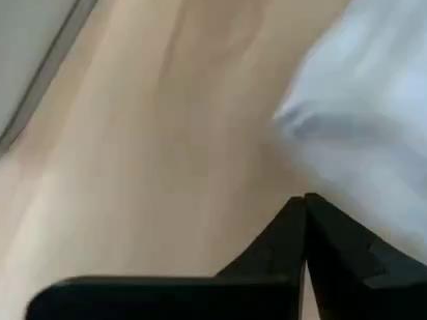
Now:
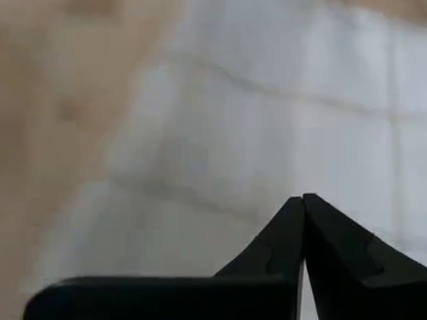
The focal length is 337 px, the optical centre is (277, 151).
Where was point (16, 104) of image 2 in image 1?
out of view
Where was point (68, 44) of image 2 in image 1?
out of view
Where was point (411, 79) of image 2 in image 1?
out of view
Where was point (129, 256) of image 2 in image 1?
[318, 127]
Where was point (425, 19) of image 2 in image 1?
out of view
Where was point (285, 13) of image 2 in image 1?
out of view
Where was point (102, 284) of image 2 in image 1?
on the gripper
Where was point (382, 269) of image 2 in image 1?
on the gripper
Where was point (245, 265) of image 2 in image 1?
on the gripper
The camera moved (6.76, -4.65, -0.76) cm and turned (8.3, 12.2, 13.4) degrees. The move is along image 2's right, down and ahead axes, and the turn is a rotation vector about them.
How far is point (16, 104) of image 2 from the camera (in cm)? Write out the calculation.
Same point in image 1: out of view, so can't triangulate
Depth ≈ 22.5 cm
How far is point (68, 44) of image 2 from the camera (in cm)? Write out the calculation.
Same point in image 1: out of view, so can't triangulate
Depth ≈ 25.3 cm
